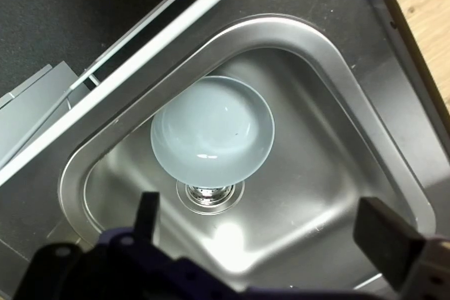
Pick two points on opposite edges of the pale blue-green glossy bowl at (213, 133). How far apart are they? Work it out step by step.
True span ≈ 18.5 cm
Opposite edges: (165, 171), (263, 98)
Span in pixels = √((263 - 165)² + (171 - 98)²) = 122 px
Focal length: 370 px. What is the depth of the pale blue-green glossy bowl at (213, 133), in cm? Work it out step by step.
Depth = focal length · true span / span in pixels = 370 · 18.5 / 122 = 56.1 cm
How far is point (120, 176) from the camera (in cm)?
59.9
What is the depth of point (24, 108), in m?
1.02
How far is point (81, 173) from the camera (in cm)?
45.2
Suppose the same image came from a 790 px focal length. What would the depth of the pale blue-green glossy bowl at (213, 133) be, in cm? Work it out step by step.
Depth = focal length · true span / span in pixels = 790 · 18.5 / 122 = 119.8 cm
